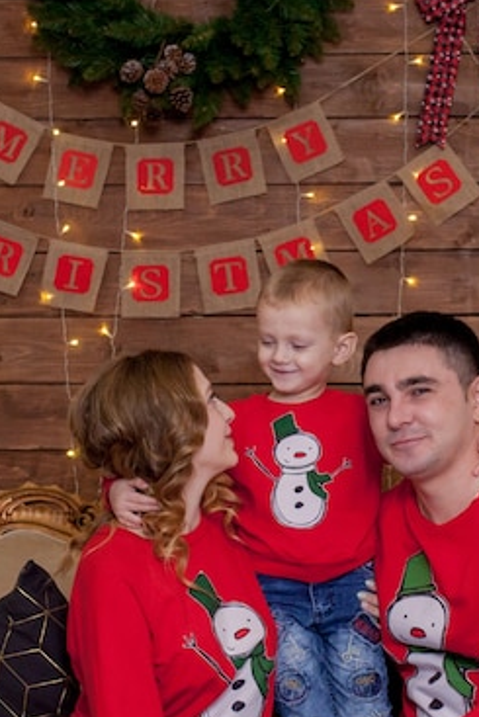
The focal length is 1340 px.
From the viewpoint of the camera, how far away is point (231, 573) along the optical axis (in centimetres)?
216

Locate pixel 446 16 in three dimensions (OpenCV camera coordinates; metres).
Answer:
(0.51, -0.83, 3.30)

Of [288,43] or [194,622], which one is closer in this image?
[194,622]

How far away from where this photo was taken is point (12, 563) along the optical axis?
114 inches

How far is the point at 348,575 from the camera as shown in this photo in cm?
239

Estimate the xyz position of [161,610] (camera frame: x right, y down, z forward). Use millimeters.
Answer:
(-119, 384, 2019)

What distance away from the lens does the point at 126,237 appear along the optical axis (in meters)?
3.35

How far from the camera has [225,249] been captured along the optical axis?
331cm

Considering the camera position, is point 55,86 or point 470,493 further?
point 55,86

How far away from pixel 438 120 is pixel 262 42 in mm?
471

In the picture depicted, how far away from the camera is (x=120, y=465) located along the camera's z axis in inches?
83.1

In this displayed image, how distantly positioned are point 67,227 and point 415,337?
142cm

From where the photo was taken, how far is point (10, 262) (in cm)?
333

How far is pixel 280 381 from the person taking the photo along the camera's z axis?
8.25 ft

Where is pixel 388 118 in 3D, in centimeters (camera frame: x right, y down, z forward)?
(37, -60, 334)

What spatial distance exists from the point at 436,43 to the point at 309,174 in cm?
44

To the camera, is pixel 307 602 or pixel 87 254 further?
pixel 87 254

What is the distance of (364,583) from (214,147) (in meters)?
1.36

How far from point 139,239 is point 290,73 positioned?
21.5 inches

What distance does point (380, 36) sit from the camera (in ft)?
11.0

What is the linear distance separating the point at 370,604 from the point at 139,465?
0.52m
